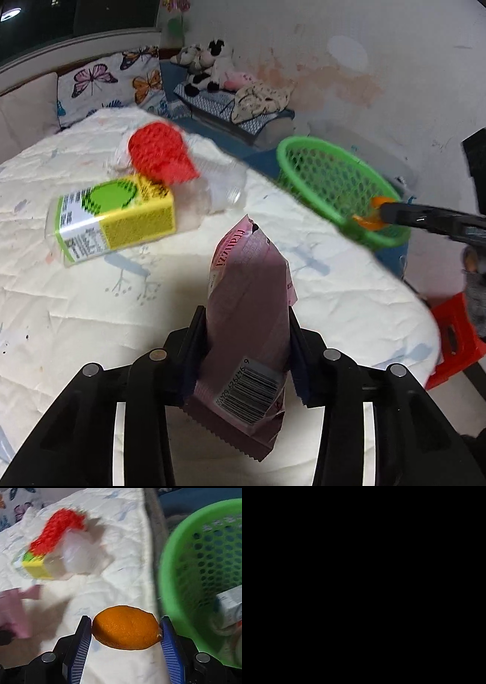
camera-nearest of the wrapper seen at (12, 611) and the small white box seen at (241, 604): The wrapper
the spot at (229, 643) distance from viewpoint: 31.7 cm
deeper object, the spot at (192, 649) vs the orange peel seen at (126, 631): The orange peel seen at (126, 631)
